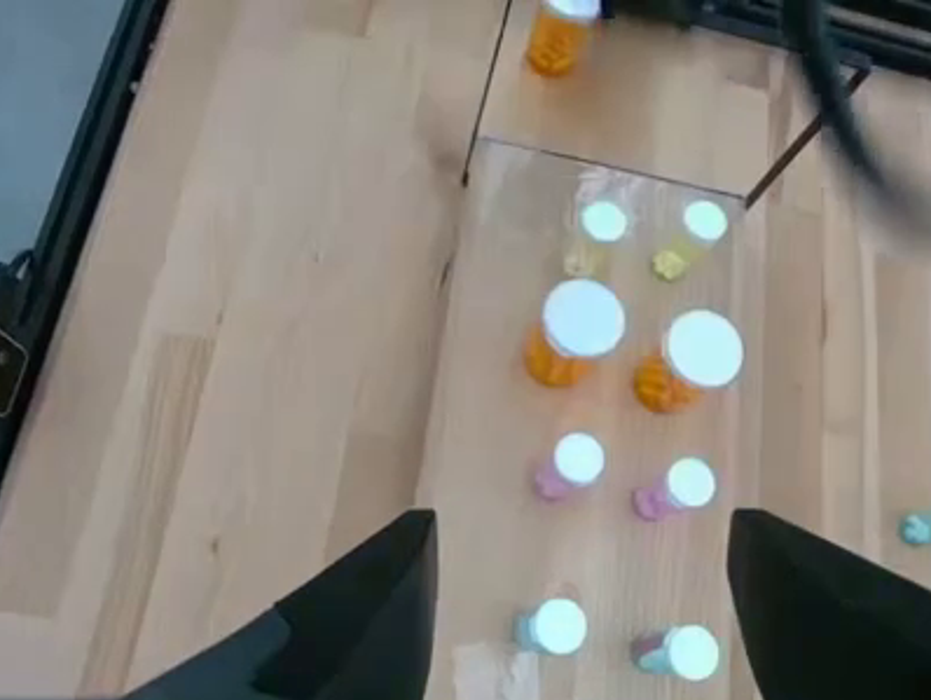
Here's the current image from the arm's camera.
Question: For someone facing the lens head-on, which arm, right or left, could reach the small pink bottle @ 681,492 without crossing their body?
Answer: left

Question: Would the small pink bottle @ 681,492 get closer to the centre if the camera's view shifted left?
Answer: no

